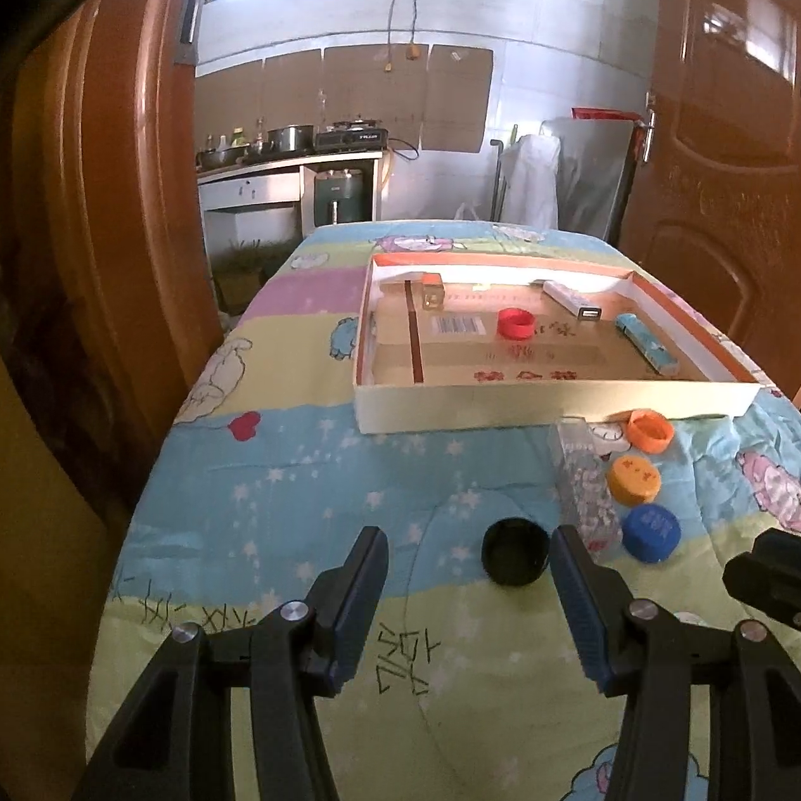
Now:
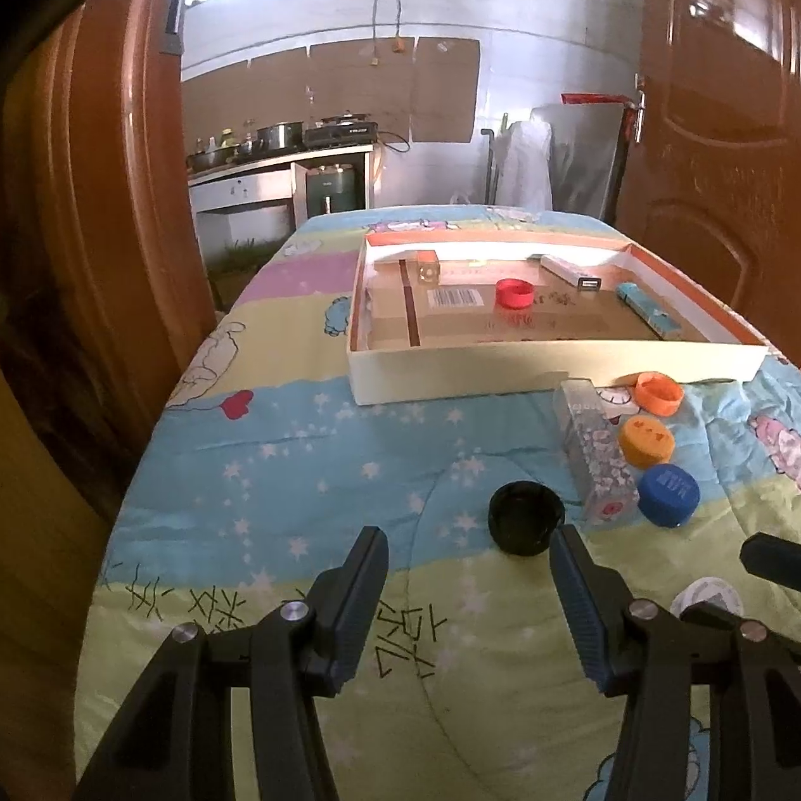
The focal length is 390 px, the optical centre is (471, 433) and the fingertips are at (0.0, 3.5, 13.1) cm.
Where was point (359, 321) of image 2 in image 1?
[365, 348]
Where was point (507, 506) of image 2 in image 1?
[500, 539]
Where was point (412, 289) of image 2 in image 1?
[416, 314]
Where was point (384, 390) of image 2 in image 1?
[387, 420]
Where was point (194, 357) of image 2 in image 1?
[201, 373]
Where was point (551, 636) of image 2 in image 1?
[536, 661]
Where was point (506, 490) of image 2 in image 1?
[499, 526]
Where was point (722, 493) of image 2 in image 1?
[704, 531]
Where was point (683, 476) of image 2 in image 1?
[666, 516]
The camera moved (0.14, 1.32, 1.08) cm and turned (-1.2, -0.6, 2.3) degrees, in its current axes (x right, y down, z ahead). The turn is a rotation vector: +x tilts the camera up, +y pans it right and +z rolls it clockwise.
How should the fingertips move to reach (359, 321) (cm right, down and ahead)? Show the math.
In image 1: (365, 348)
Lens distortion: too large to triangulate
Depth ≈ 23.7 cm
Right of the camera ≈ -7.3 cm
Down from the camera ≈ -7.2 cm
Offset = (right, down, depth) − fingertips = (-7.3, -7.2, 23.7) − (0.0, 3.5, 13.1) = (-7.3, -10.7, 10.6) cm
Between the fingers? no
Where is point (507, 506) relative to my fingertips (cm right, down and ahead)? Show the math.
In image 1: (500, 539)
Lens distortion: too large to triangulate
Depth ≈ 15.1 cm
Right of the camera = (x − centre x) × depth ÷ focal length = (507 − 471) × 15.1 ÷ 390 = 1.4 cm
Down from the camera = (y − centre y) × depth ÷ focal length = (506 − 433) × 15.1 ÷ 390 = 2.8 cm
Offset = (right, down, depth) − fingertips = (1.4, 2.8, 15.1) − (0.0, 3.5, 13.1) = (1.4, -0.7, 2.0) cm
Between the fingers? no
